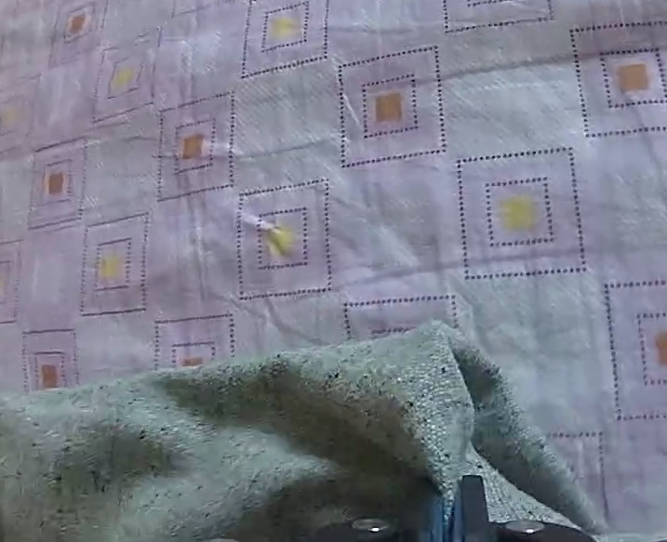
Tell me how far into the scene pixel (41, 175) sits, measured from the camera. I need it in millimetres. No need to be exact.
about 310 mm

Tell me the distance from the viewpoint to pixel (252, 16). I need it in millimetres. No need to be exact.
about 270 mm

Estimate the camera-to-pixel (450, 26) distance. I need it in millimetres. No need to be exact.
about 227 mm

